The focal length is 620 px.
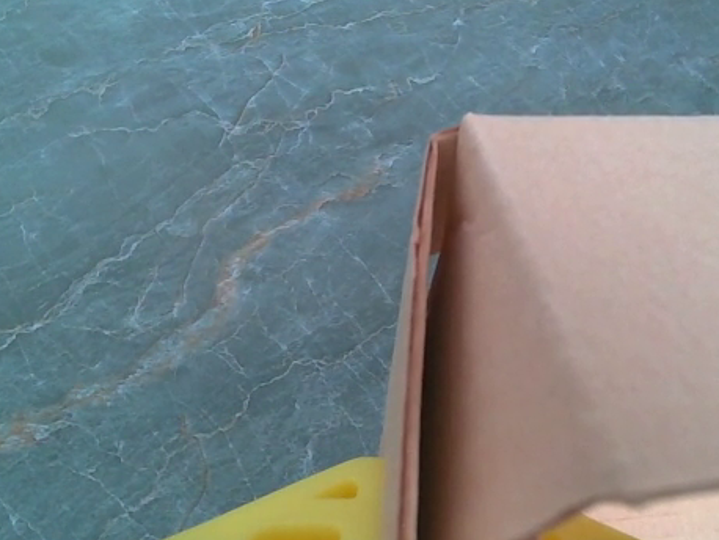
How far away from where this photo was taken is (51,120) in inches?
9.20

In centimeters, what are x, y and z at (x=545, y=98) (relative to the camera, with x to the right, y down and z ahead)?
(8.5, -7.8, 27.5)

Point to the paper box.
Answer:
(652, 306)

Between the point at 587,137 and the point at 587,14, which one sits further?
the point at 587,14

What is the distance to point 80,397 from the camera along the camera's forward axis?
0.630ft

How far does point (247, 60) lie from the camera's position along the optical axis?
26.0 cm

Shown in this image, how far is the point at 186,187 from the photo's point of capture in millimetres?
229

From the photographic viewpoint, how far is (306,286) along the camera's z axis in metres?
0.218

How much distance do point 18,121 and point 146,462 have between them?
13.6 cm

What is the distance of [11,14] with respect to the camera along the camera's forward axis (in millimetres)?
253

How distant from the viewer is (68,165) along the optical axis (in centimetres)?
22.6

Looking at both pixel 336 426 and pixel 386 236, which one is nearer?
pixel 336 426

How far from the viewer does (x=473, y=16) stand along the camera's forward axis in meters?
0.292

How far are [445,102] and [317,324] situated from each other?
117 mm

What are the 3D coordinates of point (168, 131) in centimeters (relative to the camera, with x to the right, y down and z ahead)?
(-7.2, -5.3, 23.9)

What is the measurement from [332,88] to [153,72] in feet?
0.236

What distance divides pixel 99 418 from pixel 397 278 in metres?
0.107

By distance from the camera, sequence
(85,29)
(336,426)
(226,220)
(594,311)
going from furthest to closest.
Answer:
(85,29) → (226,220) → (336,426) → (594,311)
